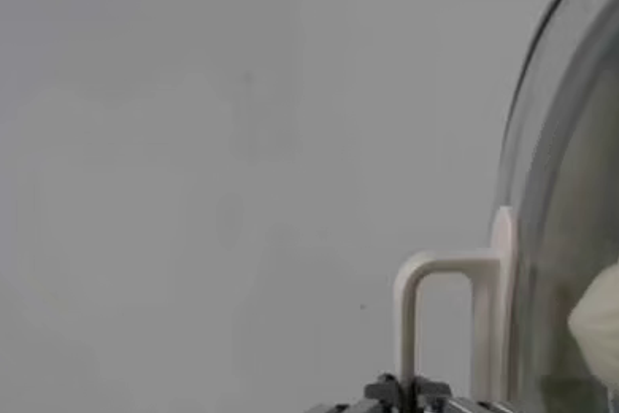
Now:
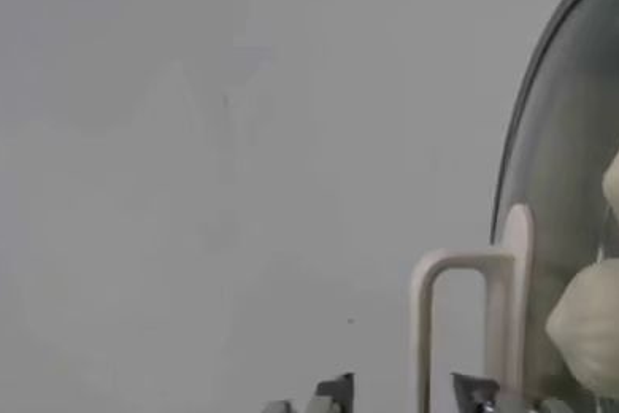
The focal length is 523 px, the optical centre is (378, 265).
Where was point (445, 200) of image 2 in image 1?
[462, 195]
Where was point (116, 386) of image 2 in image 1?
[121, 361]
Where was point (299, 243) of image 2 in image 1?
[313, 229]
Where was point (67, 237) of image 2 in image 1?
[80, 208]
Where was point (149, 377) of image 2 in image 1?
[155, 354]
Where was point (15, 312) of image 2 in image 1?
[23, 280]
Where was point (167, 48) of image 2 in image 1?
[192, 24]
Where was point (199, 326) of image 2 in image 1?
[207, 306]
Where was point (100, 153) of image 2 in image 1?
[119, 126]
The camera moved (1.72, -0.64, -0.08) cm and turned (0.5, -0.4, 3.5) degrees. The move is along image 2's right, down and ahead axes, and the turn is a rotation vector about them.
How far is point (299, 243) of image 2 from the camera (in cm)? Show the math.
In image 1: (313, 229)
Lens distortion: small
Without the rotation = (313, 229) rotated by (-0.5, 0.4, -3.5) degrees = (315, 238)
Disparity in x = 315 - 299 = 16 px
Pixels from centre = 315 - 378 = -63 px
Depth = (focal length * move right - pixels from centre * move ahead) / disparity = (523 * 1.72 - (-63) * (-0.08)) / 16 = (899.56 - 5.04) / 16 = 894.52 / 16 = 55.9 cm
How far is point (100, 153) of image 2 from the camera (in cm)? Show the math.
In image 1: (119, 126)
Lens distortion: small
Without the rotation = (119, 126) rotated by (-0.5, 0.4, -3.5) degrees = (116, 147)
Disparity in x = 116 - 100 = 16 px
Pixels from centre = 116 - 378 = -262 px
Depth = (focal length * move right - pixels from centre * move ahead) / disparity = (523 * 1.72 - (-262) * (-0.08)) / 16 = (899.56 - 20.96) / 16 = 878.6 / 16 = 54.9 cm
